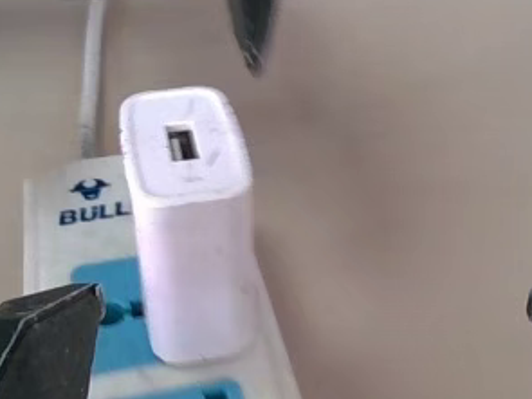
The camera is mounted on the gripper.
Which way should the camera pan to push the white charger out of the frame as quickly as possible: left or right? right
Would cropping away the left half of the photo leave the white charger in it? no
